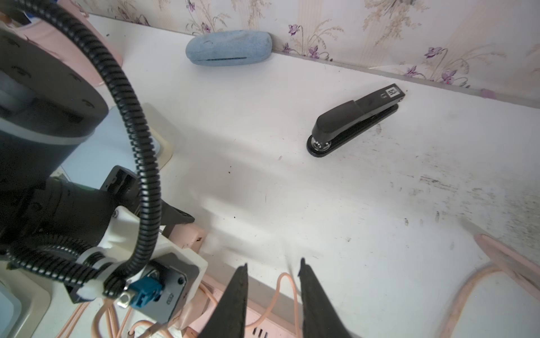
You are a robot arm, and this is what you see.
Tell me how far into the scene the black stapler at <353, 120> sits, measured from the camera.
Answer:
24.0 centimeters.
For pixel <383, 199> and the blue case at <231, 47>, which is farther from the camera?
Answer:
The blue case at <231, 47>.
Need the closer of pixel <420, 260> and pixel <489, 148> to the camera.
Answer:
Pixel <420, 260>.
Estimate depth: pixel <353, 251>.
Answer:
24.2 centimeters.
What is the depth value of pixel <216, 45>?
Answer:
33.3 centimeters.
Give me the range from the camera to pixel <412, 153>.
Answer:
27.4 centimeters.
Pixel <278, 229> is how far from the camera?
Answer:
25.9 centimeters.
